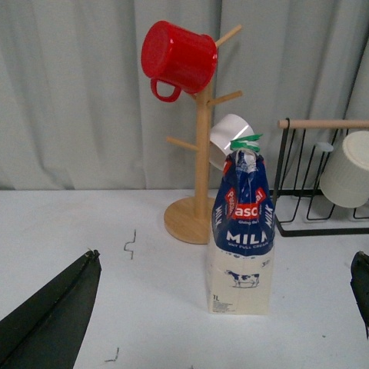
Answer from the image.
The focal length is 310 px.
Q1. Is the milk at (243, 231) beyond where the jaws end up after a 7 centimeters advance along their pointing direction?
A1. yes

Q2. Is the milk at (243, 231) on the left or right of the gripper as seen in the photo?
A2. right

